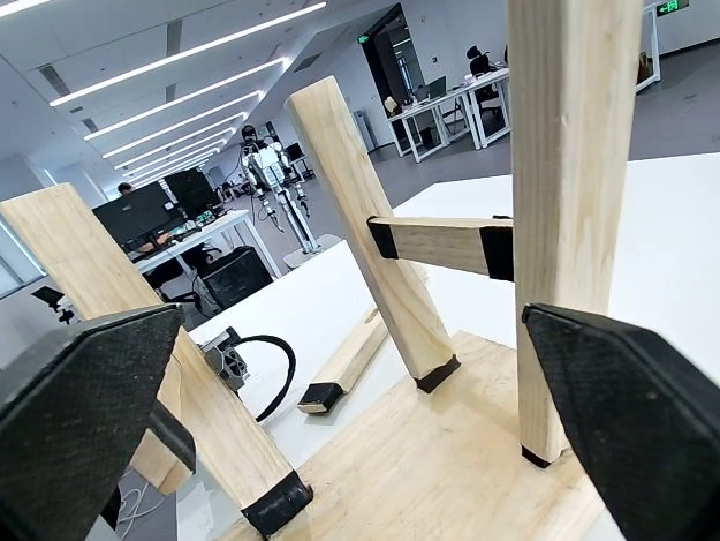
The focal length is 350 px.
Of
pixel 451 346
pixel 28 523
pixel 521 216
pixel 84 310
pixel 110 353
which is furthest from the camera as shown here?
pixel 451 346

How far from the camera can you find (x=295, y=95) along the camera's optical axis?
0.748 ft

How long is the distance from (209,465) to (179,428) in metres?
0.05

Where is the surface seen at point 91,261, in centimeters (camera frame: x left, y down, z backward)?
(15.6, -0.5, -20.3)

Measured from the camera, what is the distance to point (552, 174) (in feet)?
0.34

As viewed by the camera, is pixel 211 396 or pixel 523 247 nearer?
pixel 523 247

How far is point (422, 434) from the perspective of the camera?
0.23m

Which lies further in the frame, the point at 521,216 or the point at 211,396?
the point at 211,396

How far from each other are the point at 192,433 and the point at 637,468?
0.710ft

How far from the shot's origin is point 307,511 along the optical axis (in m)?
0.22

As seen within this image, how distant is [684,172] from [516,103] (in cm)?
45.6

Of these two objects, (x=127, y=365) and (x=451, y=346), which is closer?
(x=127, y=365)

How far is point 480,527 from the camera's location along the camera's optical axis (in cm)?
16.3

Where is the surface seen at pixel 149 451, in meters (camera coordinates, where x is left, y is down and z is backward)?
(0.097, 0.083, -0.155)

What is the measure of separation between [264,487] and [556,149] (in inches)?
9.11

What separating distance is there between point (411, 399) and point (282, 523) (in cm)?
12.1

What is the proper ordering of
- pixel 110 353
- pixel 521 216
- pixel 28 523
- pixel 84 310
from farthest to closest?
pixel 84 310
pixel 521 216
pixel 110 353
pixel 28 523

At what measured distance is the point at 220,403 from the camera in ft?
0.70

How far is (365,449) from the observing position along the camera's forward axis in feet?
0.79

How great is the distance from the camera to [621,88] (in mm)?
112

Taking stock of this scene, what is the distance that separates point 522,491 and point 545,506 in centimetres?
1.2

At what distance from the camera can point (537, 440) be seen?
0.17m

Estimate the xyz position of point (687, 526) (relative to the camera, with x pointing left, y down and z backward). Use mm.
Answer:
(-48, 37, -48)
